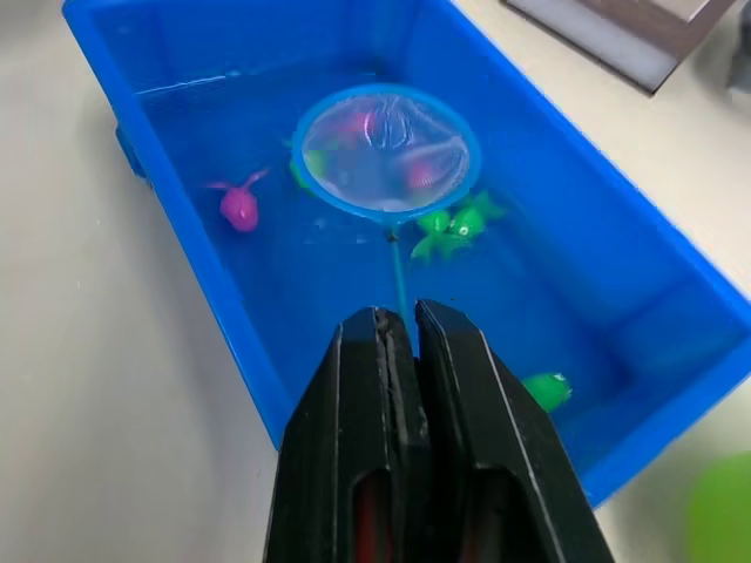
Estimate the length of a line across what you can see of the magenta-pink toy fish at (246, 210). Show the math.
True span ≈ 2.4 cm
Edge pixels: (240, 185), (252, 230)
Span in pixels = sqrt((252 - 240)^2 + (230 - 185)^2) = 47 px
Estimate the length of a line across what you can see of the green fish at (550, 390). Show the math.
True span ≈ 1.5 cm
Edge pixels: (538, 374), (561, 403)
Span in pixels = sqrt((561 - 538)^2 + (403 - 374)^2) = 37 px
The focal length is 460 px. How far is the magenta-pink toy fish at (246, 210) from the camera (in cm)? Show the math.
Depth = focal length * true span / span in pixels = 460 * 2.4 / 47 = 23.5 cm
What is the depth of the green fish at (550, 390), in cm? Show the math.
Depth = focal length * true span / span in pixels = 460 * 1.5 / 37 = 18.6 cm
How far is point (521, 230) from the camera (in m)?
0.24
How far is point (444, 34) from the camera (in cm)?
24.6
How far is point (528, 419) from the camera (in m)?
0.06
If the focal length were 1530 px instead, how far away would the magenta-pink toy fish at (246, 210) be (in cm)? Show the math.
Depth = focal length * true span / span in pixels = 1530 * 2.4 / 47 = 78.1 cm
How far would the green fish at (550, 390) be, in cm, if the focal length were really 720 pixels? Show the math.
Depth = focal length * true span / span in pixels = 720 * 1.5 / 37 = 29.2 cm
